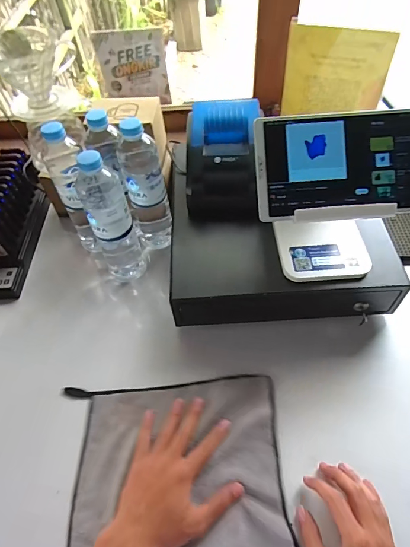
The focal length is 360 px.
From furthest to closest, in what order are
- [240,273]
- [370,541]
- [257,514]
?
[240,273] > [257,514] > [370,541]

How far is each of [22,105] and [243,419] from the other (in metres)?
0.604

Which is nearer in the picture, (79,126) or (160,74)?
(79,126)

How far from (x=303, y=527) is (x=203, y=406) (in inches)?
6.87

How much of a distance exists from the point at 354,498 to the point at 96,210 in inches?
18.78

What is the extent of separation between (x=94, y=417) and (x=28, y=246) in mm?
349

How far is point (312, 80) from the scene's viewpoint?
21.80 inches

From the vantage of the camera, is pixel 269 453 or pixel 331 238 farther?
pixel 331 238

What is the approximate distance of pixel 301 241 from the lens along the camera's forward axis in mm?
526

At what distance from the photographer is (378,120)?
42.7cm

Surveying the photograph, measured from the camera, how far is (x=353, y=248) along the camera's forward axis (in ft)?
1.679

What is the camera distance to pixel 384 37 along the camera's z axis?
0.483 m

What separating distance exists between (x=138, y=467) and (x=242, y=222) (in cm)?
37.4

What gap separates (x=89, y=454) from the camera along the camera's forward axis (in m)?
0.461

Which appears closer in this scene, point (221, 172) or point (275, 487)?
point (275, 487)

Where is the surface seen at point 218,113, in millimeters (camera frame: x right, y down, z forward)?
(21, -252, 565)

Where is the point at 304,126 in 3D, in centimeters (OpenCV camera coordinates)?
(11.8, -17.6, 42.8)

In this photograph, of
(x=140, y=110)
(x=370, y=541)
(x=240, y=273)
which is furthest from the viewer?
(x=140, y=110)

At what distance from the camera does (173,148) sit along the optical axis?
0.700 metres

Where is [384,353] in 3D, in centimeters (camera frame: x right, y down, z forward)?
(26.5, 11.7, 52.8)

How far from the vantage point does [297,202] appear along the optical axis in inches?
16.93

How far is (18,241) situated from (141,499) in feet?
1.551

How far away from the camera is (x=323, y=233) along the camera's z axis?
53.1cm
